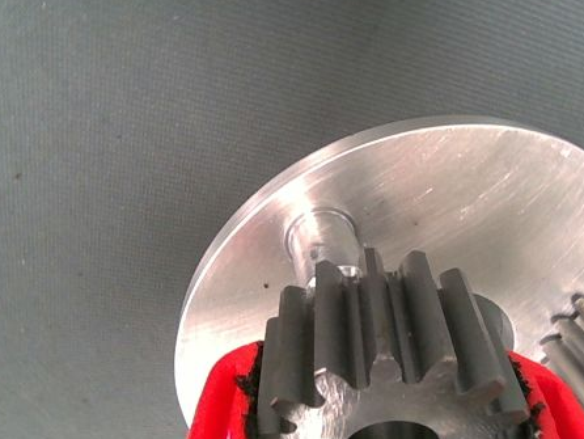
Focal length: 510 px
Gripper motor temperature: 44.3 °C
closest to cam between the bare carrier pin at pixel column 318, row 237 and the spot at column 576, row 285?
The bare carrier pin at pixel column 318, row 237.
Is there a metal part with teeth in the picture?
Yes, there is a toothed metal gear in view.
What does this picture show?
A gripper with red fingers holds a toothed metal gear over a round silver plate that has a short pin standing on it.
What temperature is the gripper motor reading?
44.3 °C
How far from the camera would you say the disc at pixel column 453, row 203 is? No need to be exact.
~118 mm.
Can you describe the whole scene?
A shiny round metal plate rests on a dark grey, finely textured surface, with a short cylindrical pin sticking up from it. In front, red gripper fingers with dark, worn-looking edges hold a grey gear with a hole in its middle. Part of another toothed gear shows at the right edge.
